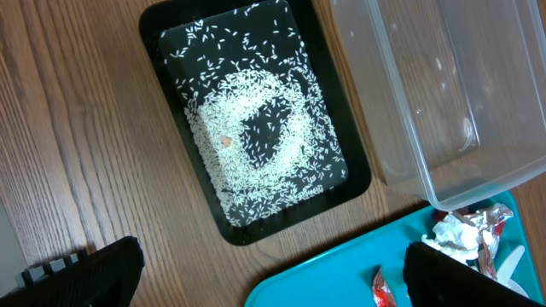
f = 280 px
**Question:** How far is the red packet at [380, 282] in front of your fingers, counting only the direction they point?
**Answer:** Something like 0.181 m.

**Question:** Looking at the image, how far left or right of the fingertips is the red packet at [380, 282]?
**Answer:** 0.141 m right, roughly.

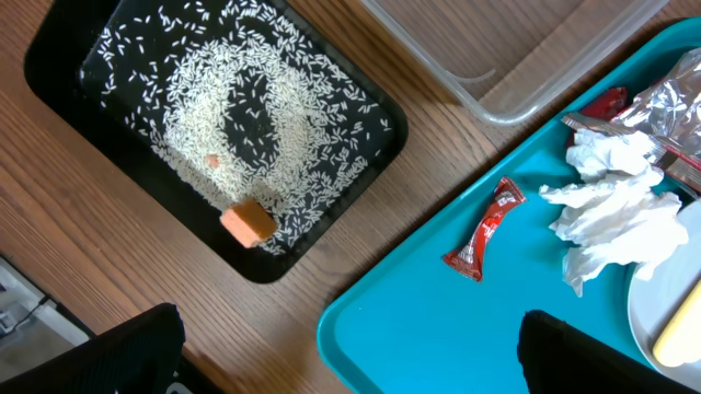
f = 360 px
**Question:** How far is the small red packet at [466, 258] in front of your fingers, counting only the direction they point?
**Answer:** Something like 0.166 m.

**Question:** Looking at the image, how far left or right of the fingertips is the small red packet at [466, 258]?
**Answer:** 0.093 m right, roughly.

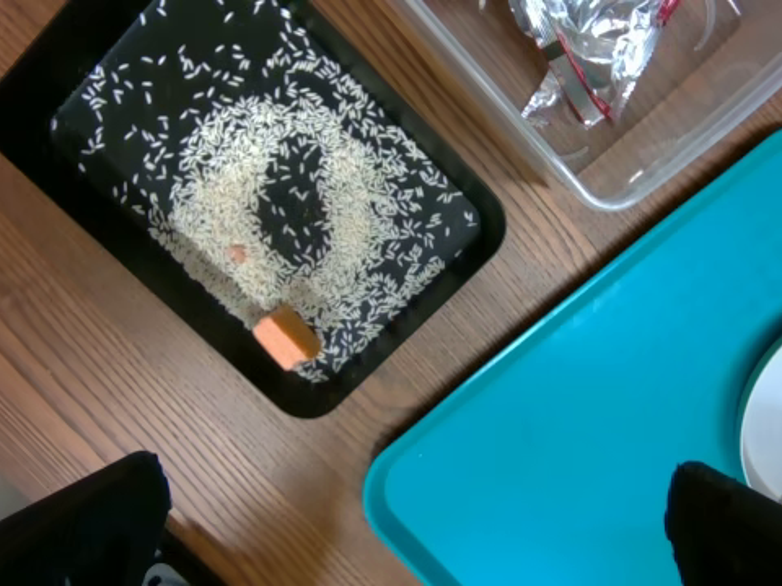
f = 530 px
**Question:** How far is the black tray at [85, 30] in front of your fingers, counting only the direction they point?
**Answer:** Something like 0.273 m.

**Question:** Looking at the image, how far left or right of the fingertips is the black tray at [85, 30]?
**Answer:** 0.196 m left, roughly.

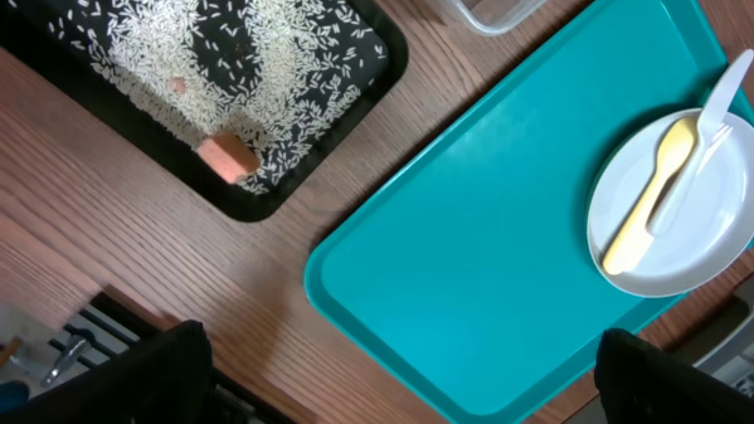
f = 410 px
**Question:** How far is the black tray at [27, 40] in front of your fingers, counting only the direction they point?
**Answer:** Something like 0.226 m.

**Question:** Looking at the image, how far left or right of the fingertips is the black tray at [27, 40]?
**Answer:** 0.259 m left, roughly.

